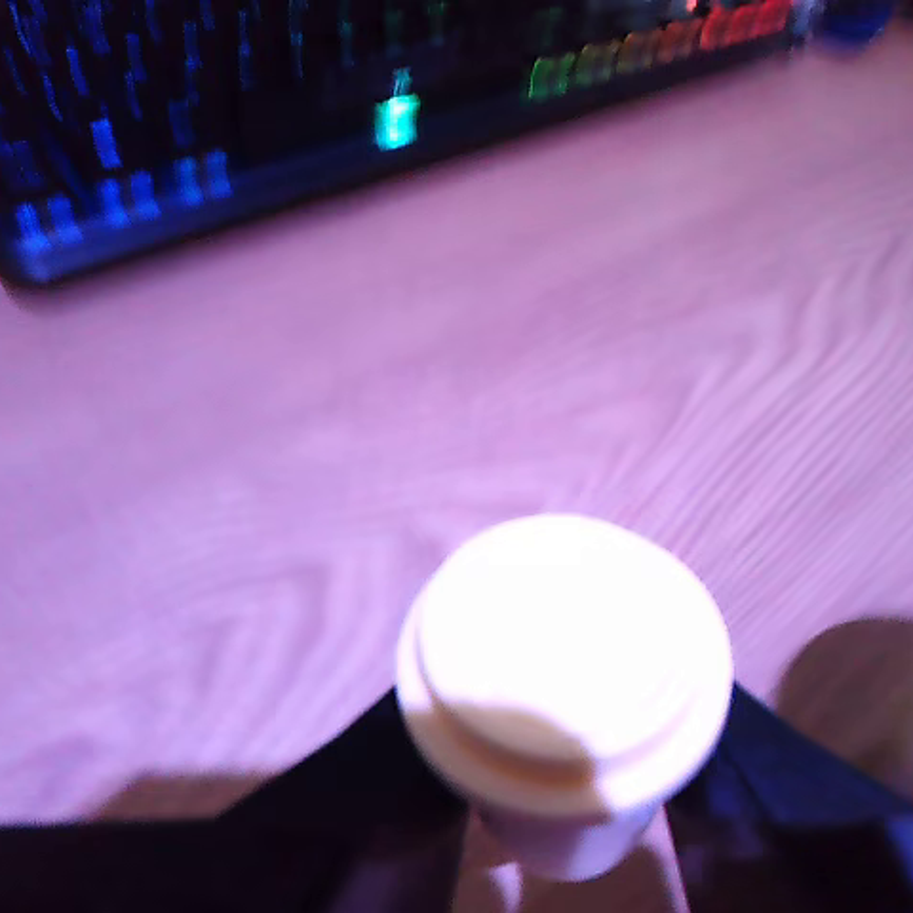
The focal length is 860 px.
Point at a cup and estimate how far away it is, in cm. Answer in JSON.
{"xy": [567, 674], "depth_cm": 8.9}
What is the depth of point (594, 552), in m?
0.100
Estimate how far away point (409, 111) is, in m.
0.305
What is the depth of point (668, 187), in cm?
34.2
